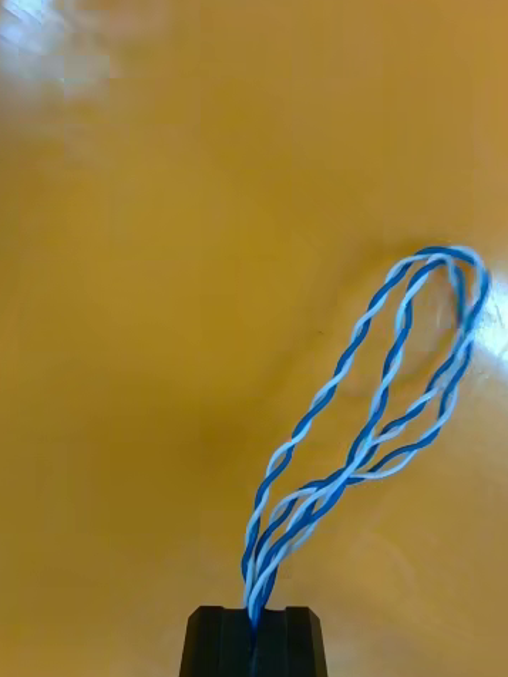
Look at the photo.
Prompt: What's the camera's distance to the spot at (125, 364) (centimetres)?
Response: about 11.9cm

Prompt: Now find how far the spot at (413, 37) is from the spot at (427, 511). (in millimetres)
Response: about 99mm

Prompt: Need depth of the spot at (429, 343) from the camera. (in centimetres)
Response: about 11.8cm

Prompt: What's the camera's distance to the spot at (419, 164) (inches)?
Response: about 4.4in

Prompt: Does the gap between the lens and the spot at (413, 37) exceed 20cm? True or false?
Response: false

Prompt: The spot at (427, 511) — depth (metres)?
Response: about 0.125m

